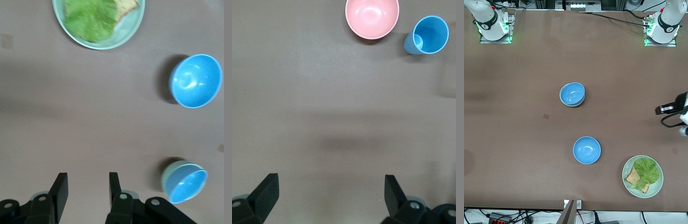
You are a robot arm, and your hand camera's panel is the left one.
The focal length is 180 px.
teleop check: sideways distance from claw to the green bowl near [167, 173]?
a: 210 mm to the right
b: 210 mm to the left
a: 210 mm to the right
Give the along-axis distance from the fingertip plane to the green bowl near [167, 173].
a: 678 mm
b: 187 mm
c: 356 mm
c: 356 mm
